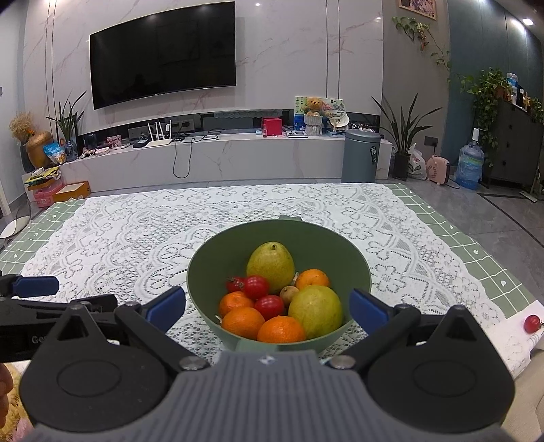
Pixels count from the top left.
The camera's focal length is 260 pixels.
Seen from the camera, does the red fruit @ (x=255, y=286) have to move closer or farther to get over to the grey bin @ (x=361, y=146)?
=> farther
Moving the small tan round fruit @ (x=288, y=292) toward the grey bin @ (x=361, y=146): up or down, as seen in the picture?
=> up
Assuming the red fruit @ (x=255, y=286) stays put, should the grey bin @ (x=361, y=146) be carried down or up in the picture to reach it?
=> down
Across the image, toward the red fruit @ (x=255, y=286), which way does the grey bin @ (x=361, y=146) need to go? Left or right?
=> left
In this gripper camera view, is the red fruit @ (x=255, y=286) too wide to fit between fingers that open to 1.7 cm? Return a boolean.
=> true
Should the grey bin @ (x=361, y=146) go down or up in the frame in order to reach the green bowl @ (x=314, y=246)?
=> down
which direction in depth does the small tan round fruit @ (x=288, y=292) travel to get to the grey bin @ (x=361, y=146): farther from the camera or closer to it?
=> farther
